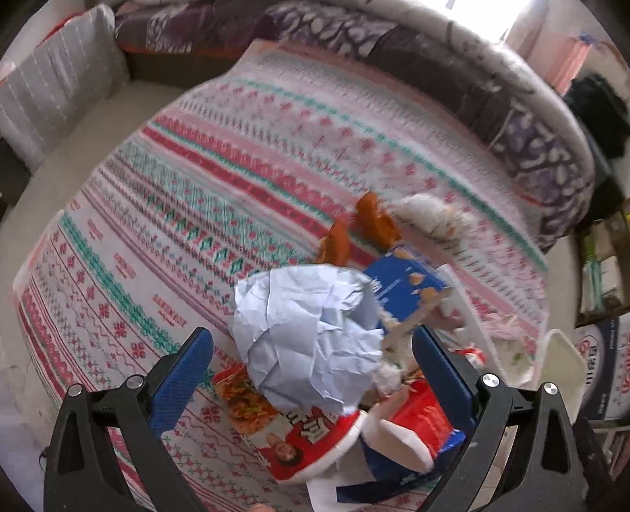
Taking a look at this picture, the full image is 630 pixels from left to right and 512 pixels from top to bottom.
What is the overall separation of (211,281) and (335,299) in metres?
0.120

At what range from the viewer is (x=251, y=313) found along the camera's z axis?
0.388ft

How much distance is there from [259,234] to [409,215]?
0.468 ft

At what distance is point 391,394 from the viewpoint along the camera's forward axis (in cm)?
14.4

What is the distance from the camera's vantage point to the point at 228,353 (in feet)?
0.580

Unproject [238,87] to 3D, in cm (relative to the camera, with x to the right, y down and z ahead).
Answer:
(-10.8, -24.3, 28.5)

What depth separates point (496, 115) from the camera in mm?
293

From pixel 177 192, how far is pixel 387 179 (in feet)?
0.726

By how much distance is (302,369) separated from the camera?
0.334ft

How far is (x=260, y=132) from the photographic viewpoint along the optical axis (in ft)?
0.846

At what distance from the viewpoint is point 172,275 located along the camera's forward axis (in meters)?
0.191

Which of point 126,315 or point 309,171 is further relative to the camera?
point 309,171

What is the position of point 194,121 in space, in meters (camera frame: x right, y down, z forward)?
(-0.155, -0.174, 0.259)

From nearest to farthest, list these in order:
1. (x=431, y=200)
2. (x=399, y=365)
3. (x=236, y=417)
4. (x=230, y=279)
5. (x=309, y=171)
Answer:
(x=236, y=417), (x=399, y=365), (x=230, y=279), (x=431, y=200), (x=309, y=171)

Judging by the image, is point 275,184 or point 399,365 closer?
point 399,365

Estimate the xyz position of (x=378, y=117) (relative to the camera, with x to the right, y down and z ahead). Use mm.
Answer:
(85, -184, 287)

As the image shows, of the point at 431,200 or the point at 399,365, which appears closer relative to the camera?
the point at 399,365

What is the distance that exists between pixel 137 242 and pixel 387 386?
0.248 m

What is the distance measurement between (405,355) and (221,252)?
0.170 m

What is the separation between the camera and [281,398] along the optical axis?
10.4 cm

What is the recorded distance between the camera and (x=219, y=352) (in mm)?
176

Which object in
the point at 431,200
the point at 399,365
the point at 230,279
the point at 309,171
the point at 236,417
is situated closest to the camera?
the point at 236,417

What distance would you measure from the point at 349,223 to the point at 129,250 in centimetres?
21.6
